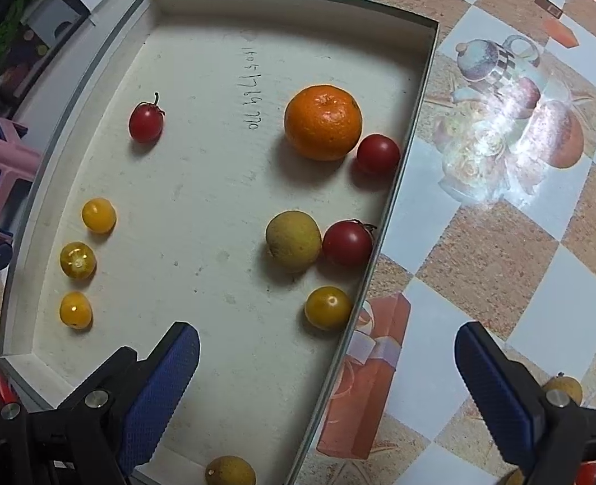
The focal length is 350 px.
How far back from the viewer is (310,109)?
0.151 meters

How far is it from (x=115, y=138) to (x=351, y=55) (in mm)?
164

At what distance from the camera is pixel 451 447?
0.491ft

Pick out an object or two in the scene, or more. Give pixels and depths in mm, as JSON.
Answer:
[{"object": "brownish-green round fruit", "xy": [292, 241], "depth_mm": 153}]

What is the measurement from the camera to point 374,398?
162 millimetres

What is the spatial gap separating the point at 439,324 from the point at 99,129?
0.251m

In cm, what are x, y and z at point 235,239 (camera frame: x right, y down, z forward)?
(-3.3, -0.1, 18.0)

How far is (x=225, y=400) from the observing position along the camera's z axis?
170 millimetres

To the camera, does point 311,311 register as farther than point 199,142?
No

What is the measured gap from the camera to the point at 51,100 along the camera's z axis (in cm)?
96.8

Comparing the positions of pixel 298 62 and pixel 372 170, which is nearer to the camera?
pixel 372 170

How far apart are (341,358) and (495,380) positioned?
7.0 centimetres

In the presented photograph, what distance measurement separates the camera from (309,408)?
164 millimetres

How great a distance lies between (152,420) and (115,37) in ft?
0.775

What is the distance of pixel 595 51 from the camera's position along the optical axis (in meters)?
0.165

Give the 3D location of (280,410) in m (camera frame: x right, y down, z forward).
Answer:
(-0.010, 0.088, 0.166)

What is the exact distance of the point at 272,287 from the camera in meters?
0.175
